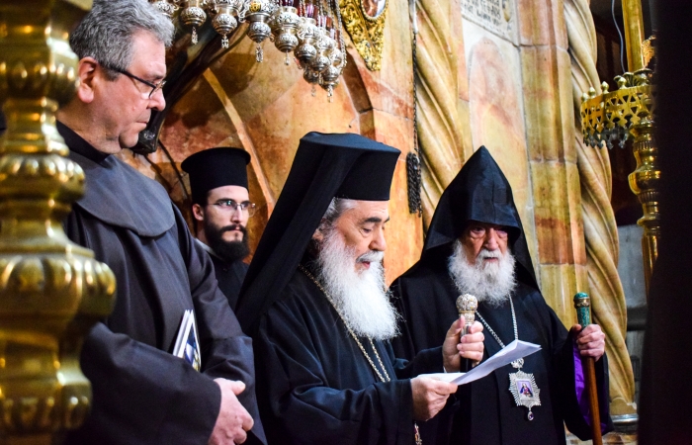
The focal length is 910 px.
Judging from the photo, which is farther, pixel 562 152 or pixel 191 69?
pixel 562 152

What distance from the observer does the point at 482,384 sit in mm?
4301

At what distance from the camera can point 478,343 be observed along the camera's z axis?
11.2 ft

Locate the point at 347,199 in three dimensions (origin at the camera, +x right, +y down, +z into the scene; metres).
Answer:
(0.01, -0.09, 3.71)

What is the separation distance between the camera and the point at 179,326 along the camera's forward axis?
267 centimetres

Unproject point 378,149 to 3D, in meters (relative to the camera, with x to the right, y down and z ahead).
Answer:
(0.13, -0.30, 3.83)

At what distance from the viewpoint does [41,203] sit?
3.68 ft

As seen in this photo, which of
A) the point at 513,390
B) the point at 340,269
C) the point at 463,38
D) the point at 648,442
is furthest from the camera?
the point at 463,38

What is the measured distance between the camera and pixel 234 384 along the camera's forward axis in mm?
2580

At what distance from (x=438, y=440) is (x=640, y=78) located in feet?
6.31

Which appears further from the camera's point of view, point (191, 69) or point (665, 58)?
point (191, 69)

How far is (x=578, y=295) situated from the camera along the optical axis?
13.1 ft

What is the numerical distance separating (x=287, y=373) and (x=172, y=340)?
0.60 meters

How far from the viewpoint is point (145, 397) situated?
229 cm

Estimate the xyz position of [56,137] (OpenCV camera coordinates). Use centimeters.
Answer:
(-37, -11, 116)

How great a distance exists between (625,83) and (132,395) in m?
2.94

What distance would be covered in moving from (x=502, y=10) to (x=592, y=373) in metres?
4.42

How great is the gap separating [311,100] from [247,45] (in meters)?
0.50

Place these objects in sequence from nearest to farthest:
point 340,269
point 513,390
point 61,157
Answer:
point 61,157 → point 340,269 → point 513,390

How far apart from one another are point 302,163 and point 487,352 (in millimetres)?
1496

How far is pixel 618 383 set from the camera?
7.60m

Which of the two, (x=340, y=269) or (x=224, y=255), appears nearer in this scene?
(x=340, y=269)

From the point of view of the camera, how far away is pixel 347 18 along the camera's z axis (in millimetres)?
5465
